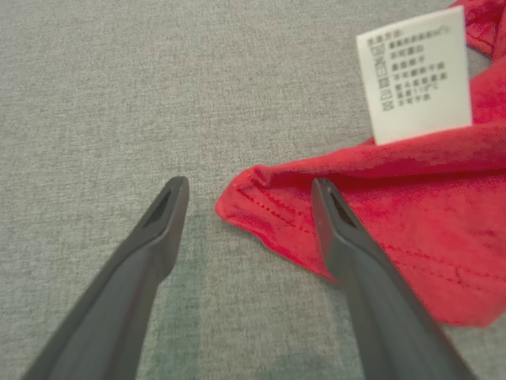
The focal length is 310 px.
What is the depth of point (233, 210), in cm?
10.6
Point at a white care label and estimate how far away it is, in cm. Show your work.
Position in the image: (418, 73)
Opposite edges: (407, 19), (430, 132)
Size in pixels = √((430 − 407)² + (132 − 19)²) = 115 px
Actual size ≈ 3.2 cm
Depth = focal length × actual size / size in pixels = 310 × 3.2 / 115 = 8.6 cm
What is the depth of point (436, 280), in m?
0.093
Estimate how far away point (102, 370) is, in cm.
5.5
